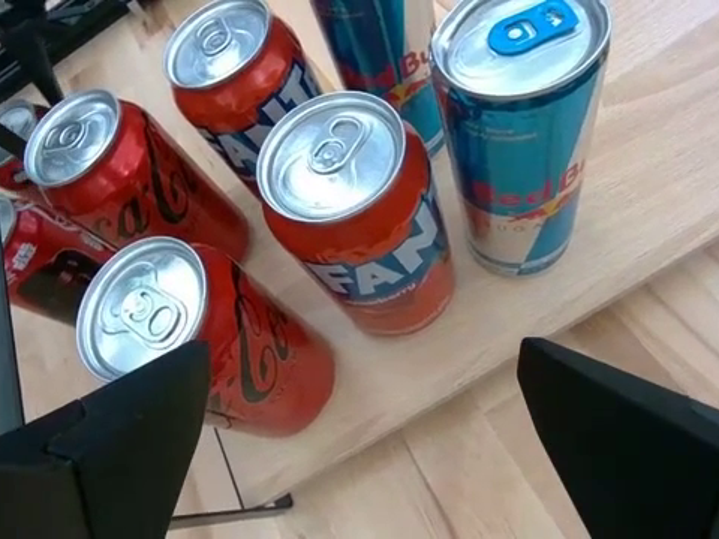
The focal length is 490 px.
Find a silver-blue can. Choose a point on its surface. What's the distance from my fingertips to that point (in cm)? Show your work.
Where the fingertips would meet: pixel (369, 356), depth ~ 10.9 cm
Silver-blue can: pixel (519, 50), depth ~ 14.7 cm
Forward = object depth - fingertip depth = 14.7 - 10.9 = 3.8 cm
Right of the fingertips ~ 4.9 cm
Down from the fingertips ~ -8.6 cm
Distance = sqrt(forward**2 + right**2 + down**2) = sqrt(3.8**2 + 4.9**2 + (-8.6)**2) = 10.6 cm
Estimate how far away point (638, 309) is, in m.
0.27
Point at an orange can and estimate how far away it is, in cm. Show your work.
Pixel: (346, 184)
Edge pixels: (276, 236), (437, 196)
Span in the image = sqrt((437 - 276)**2 + (236 - 196)**2) = 166 px
Physical span ~ 6.0 cm
Distance from the camera = focal length * physical span / span in the image = 490 * 6.0 / 166 = 17.7 cm
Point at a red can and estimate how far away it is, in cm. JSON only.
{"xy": [113, 172], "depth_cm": 21.7}
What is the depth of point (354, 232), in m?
0.16
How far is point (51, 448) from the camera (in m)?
0.06
